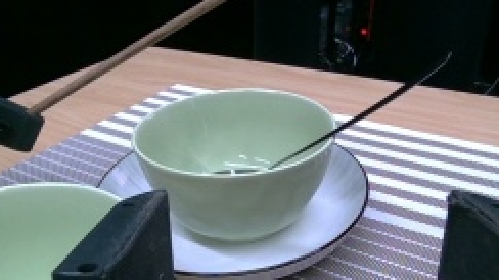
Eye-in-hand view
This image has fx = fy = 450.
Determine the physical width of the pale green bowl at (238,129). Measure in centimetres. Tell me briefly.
Close to 9.9 centimeters.

